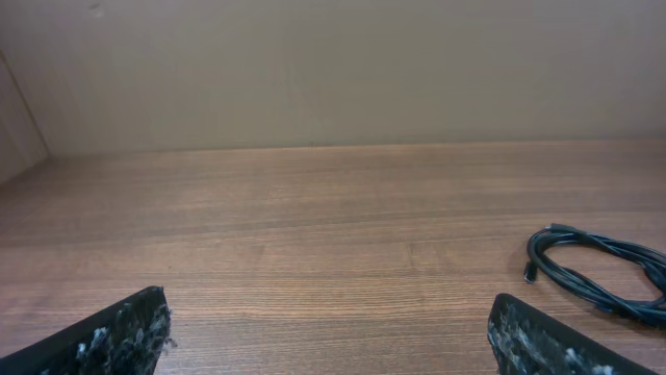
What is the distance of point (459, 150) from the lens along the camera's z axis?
1.943 feet

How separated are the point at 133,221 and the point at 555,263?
1.595 ft

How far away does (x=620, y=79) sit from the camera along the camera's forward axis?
57.5cm

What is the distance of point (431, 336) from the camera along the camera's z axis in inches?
10.91

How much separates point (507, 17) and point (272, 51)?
1.245 ft

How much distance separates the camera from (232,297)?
321 mm

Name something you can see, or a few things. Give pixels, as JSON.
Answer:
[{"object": "cables", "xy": [598, 244]}]

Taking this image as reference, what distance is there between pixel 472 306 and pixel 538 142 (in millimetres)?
441

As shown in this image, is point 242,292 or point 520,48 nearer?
point 242,292

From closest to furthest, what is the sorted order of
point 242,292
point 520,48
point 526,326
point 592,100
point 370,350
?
1. point 526,326
2. point 370,350
3. point 242,292
4. point 520,48
5. point 592,100

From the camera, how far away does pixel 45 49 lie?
0.550 m

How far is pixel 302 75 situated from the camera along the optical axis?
0.574m

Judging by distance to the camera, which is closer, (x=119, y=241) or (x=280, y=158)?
(x=119, y=241)

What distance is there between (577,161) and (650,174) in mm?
93

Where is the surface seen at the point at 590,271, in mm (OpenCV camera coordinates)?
(257, 83, 333)

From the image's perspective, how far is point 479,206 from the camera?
43.9cm

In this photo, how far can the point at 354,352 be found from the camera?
0.877 ft

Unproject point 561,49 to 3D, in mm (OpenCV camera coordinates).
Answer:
(377, -230, 551)
